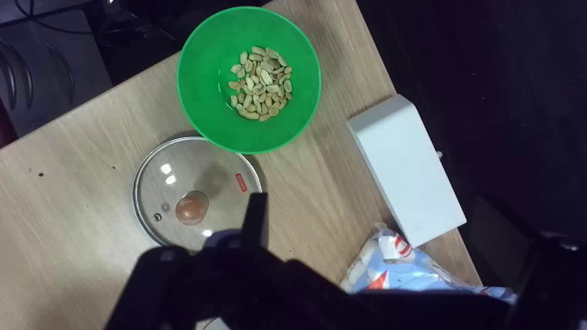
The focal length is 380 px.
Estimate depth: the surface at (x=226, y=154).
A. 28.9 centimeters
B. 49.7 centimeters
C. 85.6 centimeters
B.
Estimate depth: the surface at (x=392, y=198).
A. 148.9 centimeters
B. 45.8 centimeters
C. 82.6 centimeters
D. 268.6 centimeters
B.
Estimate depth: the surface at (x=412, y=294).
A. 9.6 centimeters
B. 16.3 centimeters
A.
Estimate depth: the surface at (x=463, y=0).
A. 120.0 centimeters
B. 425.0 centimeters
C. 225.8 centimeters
A.
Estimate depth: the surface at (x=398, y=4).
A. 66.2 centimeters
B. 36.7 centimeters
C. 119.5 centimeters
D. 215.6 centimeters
C.
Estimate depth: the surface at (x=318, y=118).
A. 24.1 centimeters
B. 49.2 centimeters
B.
